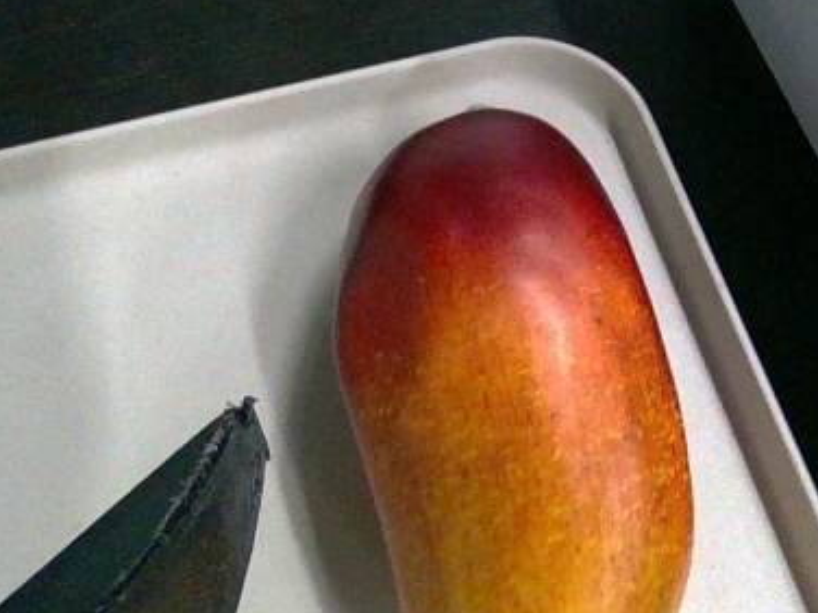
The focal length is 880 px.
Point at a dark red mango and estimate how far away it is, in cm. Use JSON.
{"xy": [514, 418], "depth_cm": 13.9}
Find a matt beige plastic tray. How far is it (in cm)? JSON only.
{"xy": [16, 331], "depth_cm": 20.1}
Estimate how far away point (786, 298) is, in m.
0.211
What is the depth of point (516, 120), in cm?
17.9
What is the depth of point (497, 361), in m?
0.142
